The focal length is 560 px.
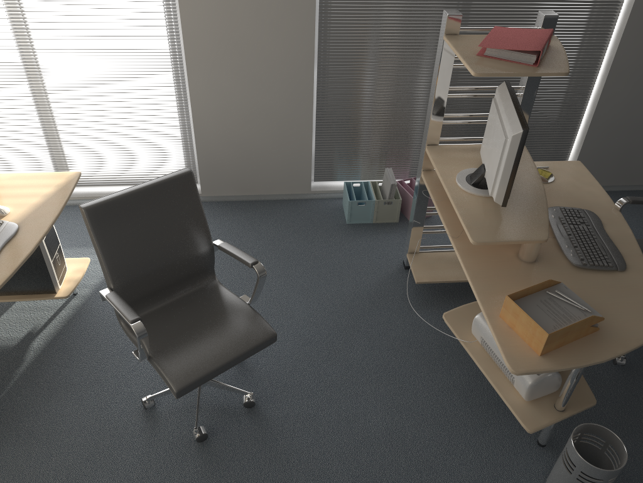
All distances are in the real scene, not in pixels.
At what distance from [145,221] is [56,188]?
807mm

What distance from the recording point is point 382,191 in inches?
157

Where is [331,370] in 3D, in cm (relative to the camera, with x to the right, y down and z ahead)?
(5, 67, 290)

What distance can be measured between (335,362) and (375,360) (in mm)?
215

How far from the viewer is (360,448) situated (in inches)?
100

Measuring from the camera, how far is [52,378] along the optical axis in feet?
9.18

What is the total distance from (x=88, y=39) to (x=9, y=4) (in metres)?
0.44

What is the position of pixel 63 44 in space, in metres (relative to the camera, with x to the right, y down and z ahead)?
(-1.56, -1.19, 3.37)

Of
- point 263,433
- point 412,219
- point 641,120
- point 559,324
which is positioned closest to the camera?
point 559,324

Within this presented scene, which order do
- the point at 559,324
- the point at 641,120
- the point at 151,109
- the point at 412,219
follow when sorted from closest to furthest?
the point at 559,324 < the point at 412,219 < the point at 151,109 < the point at 641,120

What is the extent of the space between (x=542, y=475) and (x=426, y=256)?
1.39 m

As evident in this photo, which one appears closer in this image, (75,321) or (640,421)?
(640,421)

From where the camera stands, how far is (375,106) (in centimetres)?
383

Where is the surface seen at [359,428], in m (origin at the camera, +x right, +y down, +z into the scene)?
(0.18, 0.88, 2.63)

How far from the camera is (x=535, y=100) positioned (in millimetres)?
3921

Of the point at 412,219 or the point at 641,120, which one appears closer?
the point at 412,219

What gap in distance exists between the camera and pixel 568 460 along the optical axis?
2225 millimetres

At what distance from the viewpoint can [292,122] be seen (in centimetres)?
377

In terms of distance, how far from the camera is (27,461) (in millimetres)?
2447

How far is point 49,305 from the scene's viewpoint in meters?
3.19

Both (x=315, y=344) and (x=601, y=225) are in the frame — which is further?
(x=315, y=344)

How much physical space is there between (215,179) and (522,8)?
7.61 ft

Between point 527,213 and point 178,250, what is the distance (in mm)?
1566
